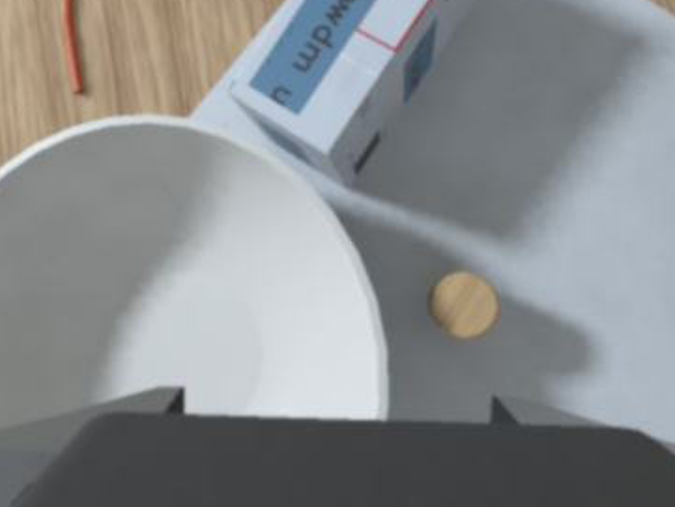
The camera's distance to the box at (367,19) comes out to 172 mm.
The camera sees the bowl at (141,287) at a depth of 233 mm.
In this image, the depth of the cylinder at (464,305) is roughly 185 mm.
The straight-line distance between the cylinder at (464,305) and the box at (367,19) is 99 mm.
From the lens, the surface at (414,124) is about 228 mm away.
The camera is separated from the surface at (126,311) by 233 mm.
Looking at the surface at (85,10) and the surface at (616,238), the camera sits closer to the surface at (616,238).
